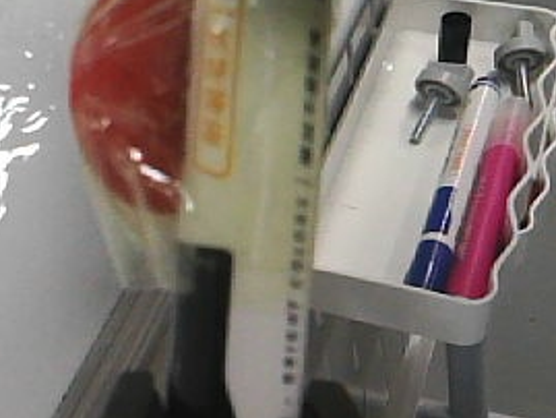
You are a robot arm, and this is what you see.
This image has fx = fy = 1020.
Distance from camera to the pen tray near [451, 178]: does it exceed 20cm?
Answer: yes
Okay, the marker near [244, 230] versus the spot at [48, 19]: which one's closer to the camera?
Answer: the marker near [244, 230]
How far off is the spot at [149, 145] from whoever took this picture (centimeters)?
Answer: roughly 12.1cm
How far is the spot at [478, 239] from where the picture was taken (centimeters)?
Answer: roughly 42.9cm
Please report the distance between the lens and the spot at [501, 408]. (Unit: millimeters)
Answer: roughly 1177mm
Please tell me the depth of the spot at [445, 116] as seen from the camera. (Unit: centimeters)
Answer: roughly 50.4cm
